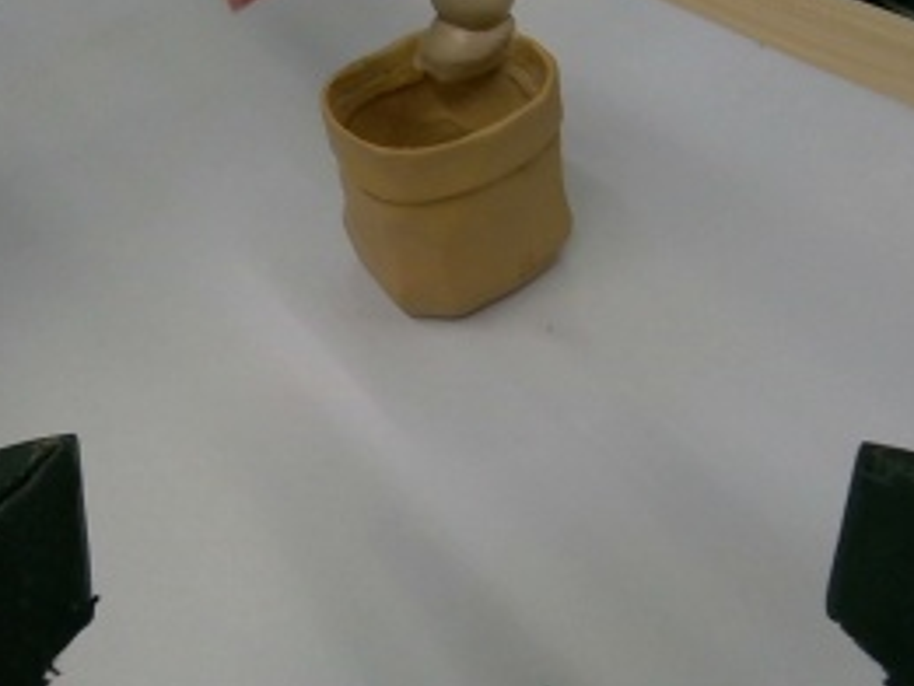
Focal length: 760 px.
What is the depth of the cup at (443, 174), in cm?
25.2
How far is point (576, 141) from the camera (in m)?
0.335
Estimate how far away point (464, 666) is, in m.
0.215
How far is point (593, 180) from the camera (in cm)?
32.0
